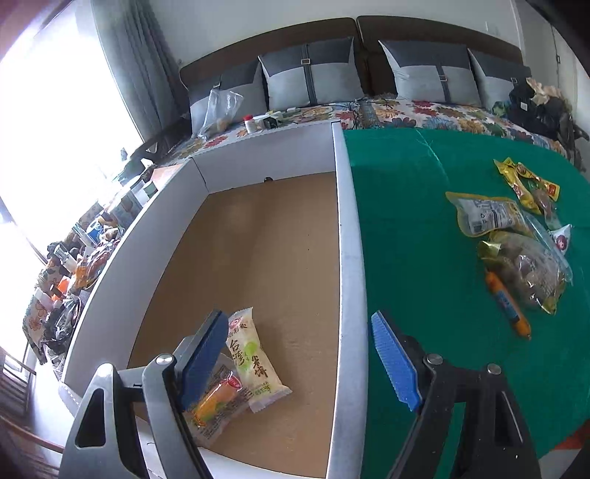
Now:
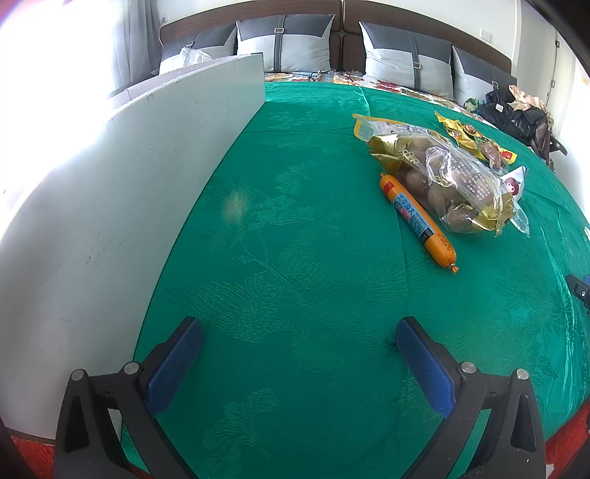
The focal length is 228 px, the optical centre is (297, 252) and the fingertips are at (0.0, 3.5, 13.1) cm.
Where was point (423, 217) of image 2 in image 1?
[514, 307]
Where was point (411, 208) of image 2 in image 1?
[507, 301]
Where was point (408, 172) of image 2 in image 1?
[502, 268]
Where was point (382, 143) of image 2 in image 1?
[488, 251]
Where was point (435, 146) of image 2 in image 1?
[523, 250]
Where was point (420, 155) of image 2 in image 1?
[513, 257]
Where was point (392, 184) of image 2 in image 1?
[495, 281]
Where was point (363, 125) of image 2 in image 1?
[462, 217]
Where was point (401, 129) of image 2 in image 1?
[486, 210]
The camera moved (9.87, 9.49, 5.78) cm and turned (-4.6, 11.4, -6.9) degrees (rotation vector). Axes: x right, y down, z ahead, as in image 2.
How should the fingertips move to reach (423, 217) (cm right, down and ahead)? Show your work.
Match in image 1: (514, 307)
Lens distortion: too large to triangulate
Depth by eye ≈ 14.1 cm
Right of the camera ≈ 8.9 cm
Down from the camera ≈ -2.5 cm
Offset = (right, down, depth) - fingertips = (8.9, -2.5, 14.1) - (0.0, 3.5, 13.1) = (8.9, -6.0, 1.0) cm
Would the fingertips close on that exact spot? no
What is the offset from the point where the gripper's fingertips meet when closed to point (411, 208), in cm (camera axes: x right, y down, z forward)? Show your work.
Match in image 1: (507, 301)
Lens distortion: too large to triangulate
Depth by eye ≈ 14.7 cm
Right of the camera ≈ 8.2 cm
Down from the camera ≈ -3.2 cm
Offset = (right, down, depth) - fingertips = (8.2, -3.2, 14.7) - (0.0, 3.5, 13.1) = (8.2, -6.7, 1.6) cm
Would the fingertips close on that exact spot? no
